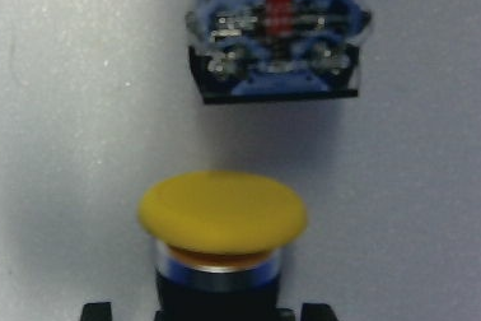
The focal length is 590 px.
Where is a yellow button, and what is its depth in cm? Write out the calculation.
Location: (216, 213)
Opposite edges: (139, 212), (306, 212)
Apparent span = 306 - 139 = 167 px
True span: about 3.8 cm
Depth = focal length * true span / apparent span = 590 * 3.8 / 167 = 13.4 cm
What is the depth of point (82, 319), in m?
0.146
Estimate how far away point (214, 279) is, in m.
0.127
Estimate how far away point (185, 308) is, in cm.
13.1
